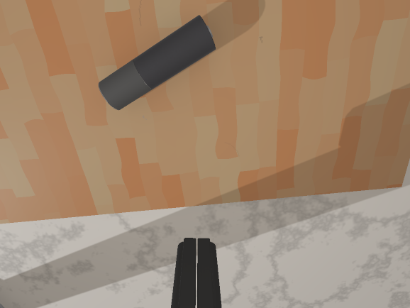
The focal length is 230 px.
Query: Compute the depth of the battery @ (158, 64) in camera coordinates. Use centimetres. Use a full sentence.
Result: From the lens, the battery @ (158, 64) is about 11.7 cm away.
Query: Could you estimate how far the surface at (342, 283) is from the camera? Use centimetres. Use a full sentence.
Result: The range from the camera to the surface at (342, 283) is 21.2 cm.
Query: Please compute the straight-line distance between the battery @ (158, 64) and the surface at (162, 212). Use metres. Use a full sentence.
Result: The battery @ (158, 64) and the surface at (162, 212) are 0.109 m apart.
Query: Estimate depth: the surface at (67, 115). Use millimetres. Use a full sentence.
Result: In camera coordinates, the surface at (67, 115) has a depth of 142 mm.
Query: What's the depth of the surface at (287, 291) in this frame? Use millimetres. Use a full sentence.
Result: Along the camera's viewing axis, the surface at (287, 291) is 213 mm out.
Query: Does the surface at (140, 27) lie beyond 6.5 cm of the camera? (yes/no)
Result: Yes
